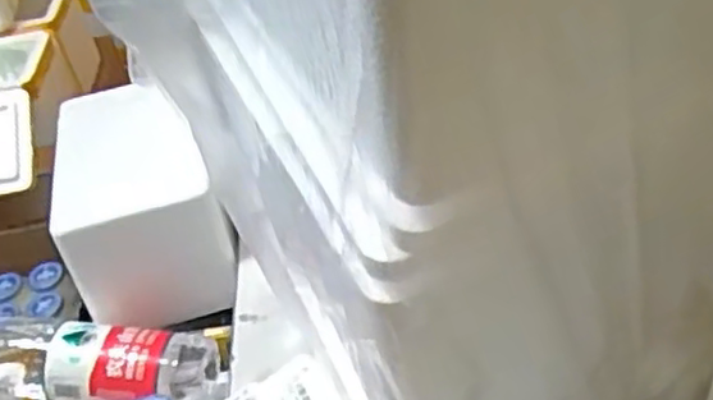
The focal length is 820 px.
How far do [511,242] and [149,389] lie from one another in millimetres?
603

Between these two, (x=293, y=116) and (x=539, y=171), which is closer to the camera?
(x=539, y=171)

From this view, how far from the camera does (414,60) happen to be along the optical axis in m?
0.284

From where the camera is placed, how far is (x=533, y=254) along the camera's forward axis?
1.331ft

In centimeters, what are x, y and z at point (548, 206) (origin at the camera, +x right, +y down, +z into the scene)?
(8.9, 0.3, 37.5)

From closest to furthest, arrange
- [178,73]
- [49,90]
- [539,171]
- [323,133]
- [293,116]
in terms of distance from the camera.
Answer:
[539,171] < [323,133] < [293,116] < [178,73] < [49,90]

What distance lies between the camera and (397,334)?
41.5 centimetres

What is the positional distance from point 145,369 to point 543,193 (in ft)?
2.105

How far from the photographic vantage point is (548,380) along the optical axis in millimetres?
494

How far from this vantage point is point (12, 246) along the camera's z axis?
3.785 ft

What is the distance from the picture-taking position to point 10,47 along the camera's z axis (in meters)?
1.238

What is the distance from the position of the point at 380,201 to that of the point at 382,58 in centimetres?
8.1

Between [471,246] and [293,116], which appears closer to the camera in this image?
[471,246]

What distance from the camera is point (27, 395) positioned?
94.2 centimetres

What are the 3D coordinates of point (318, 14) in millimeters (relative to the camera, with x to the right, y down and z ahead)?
(-16, -76, 336)

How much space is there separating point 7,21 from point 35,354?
55.4 cm

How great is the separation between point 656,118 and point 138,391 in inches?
26.62

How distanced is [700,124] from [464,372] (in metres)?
0.185

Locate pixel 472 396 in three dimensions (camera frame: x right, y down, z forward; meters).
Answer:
(0.068, 0.114, 0.477)

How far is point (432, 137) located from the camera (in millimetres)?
311

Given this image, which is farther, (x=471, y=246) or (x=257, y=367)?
(x=257, y=367)

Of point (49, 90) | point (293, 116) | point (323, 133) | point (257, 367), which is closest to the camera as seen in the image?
point (323, 133)

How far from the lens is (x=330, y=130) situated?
1.240ft
